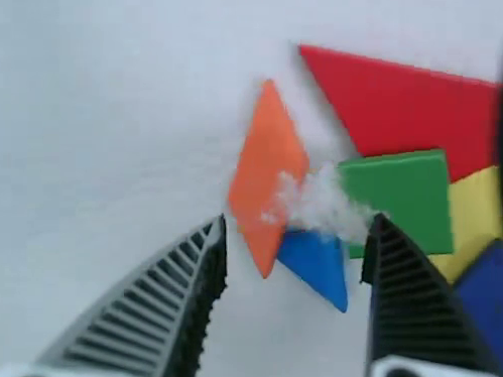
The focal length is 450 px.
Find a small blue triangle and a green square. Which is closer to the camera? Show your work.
Small blue triangle: at (319, 265), depth ~ 18.1 cm
Green square: at (404, 198), depth ~ 15.5 cm
Depths: 15.5 < 18.1
Closer to the camera: green square
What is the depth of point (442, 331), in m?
0.09
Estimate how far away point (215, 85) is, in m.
0.18
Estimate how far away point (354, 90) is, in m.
0.16
